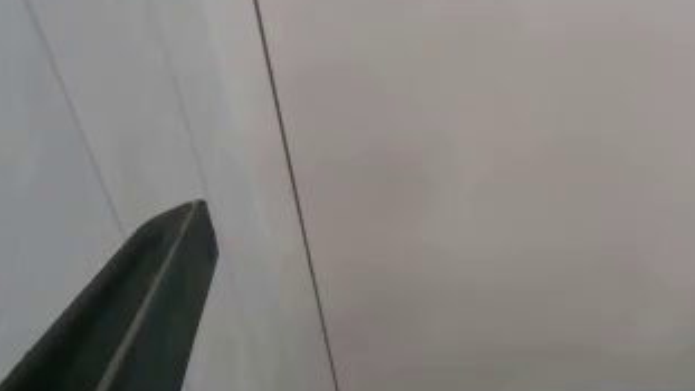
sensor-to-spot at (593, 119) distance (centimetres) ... 52.1
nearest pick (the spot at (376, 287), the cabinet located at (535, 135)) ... cabinet located at (535, 135)
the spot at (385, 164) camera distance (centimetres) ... 56.1
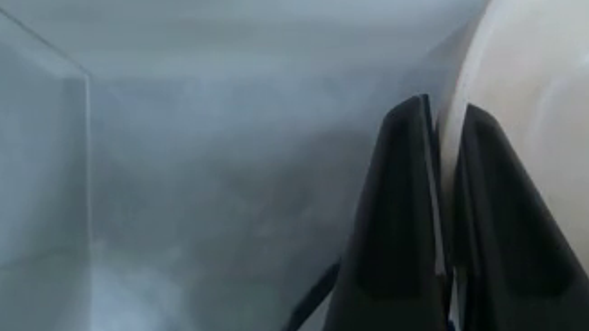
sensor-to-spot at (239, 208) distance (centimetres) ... 87.1
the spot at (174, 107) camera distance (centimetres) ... 85.0
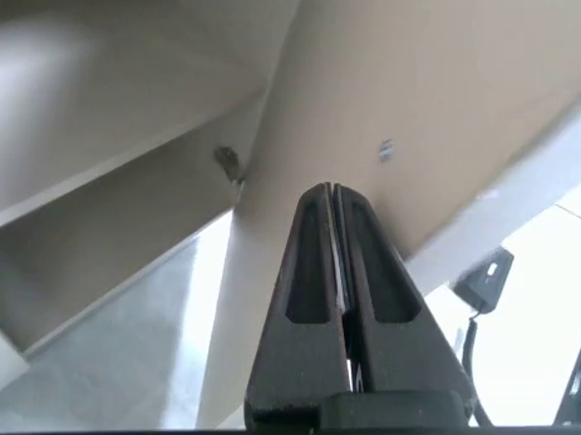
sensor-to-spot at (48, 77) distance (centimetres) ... 38.8
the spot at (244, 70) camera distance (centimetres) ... 47.0
